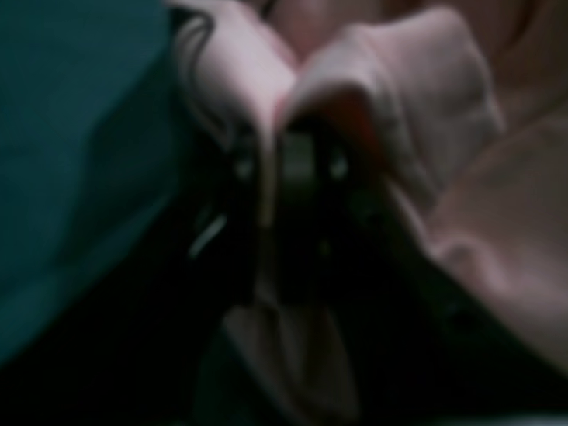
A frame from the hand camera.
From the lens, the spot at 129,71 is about 15.2 centimetres away.
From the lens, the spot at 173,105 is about 15.6 centimetres away.
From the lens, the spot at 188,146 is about 15.7 centimetres away.
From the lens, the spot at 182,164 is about 15.7 centimetres away.
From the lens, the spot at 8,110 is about 14.3 centimetres away.
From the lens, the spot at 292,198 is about 9.9 centimetres away.
